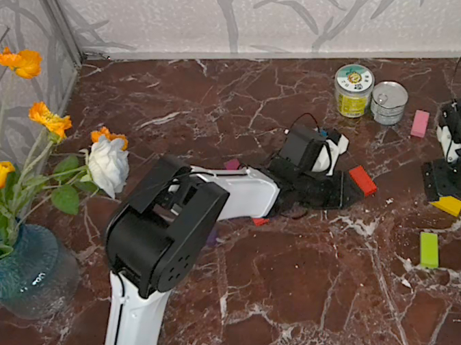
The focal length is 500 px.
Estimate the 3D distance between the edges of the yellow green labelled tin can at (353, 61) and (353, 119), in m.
0.13
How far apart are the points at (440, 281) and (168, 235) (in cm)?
55.0
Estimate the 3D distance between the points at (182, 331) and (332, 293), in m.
0.26
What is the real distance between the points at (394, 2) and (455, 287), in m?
0.62
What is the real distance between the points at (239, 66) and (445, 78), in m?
0.49
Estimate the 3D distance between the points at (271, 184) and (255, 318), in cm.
27.4
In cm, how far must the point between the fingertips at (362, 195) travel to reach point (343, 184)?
10.9
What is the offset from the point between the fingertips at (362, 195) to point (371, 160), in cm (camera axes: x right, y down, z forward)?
3.2, -5.5, 9.1
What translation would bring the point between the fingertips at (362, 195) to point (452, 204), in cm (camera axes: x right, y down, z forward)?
17.7, 2.2, 1.8
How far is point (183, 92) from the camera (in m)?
1.17
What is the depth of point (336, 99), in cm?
110.9
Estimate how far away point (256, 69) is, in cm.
121.1
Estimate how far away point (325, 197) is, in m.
0.87
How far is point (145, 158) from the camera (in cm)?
105.5
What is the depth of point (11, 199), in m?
0.69
